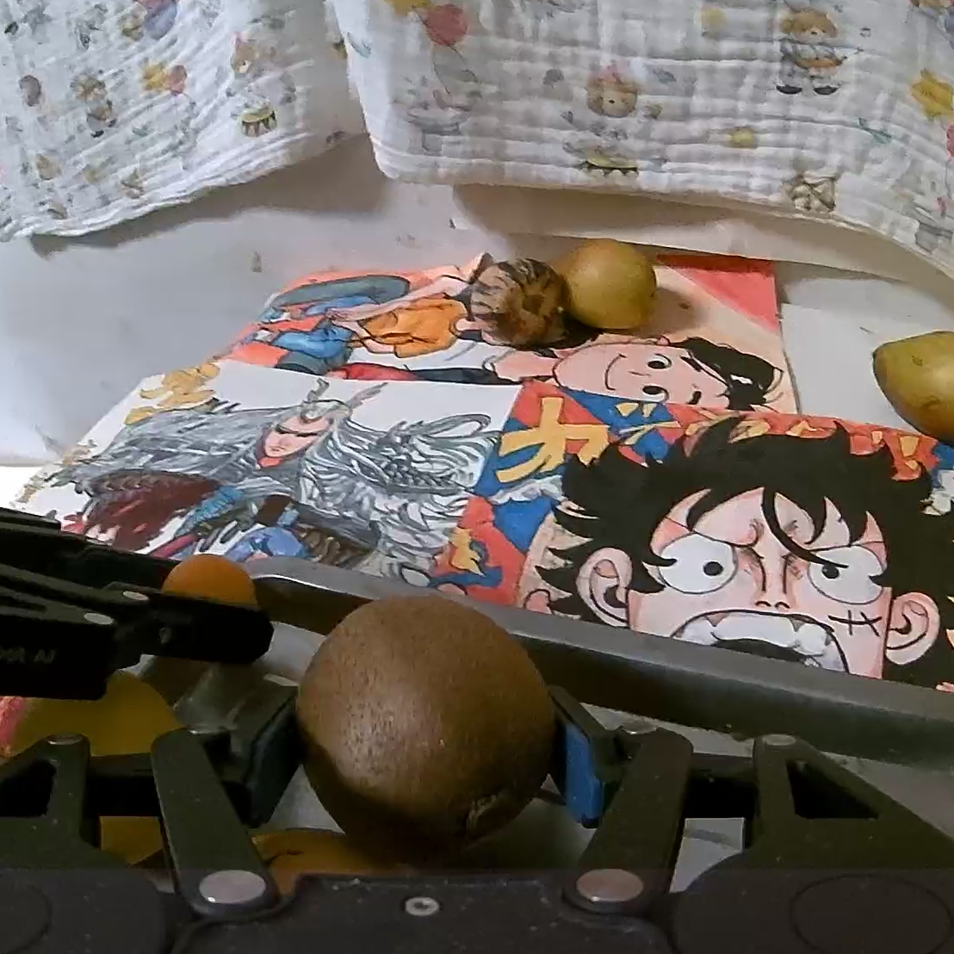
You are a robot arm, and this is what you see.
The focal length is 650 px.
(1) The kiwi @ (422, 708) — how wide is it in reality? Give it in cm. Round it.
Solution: 5 cm
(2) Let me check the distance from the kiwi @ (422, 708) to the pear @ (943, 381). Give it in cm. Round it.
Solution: 27 cm
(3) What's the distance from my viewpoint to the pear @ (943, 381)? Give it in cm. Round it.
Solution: 21 cm
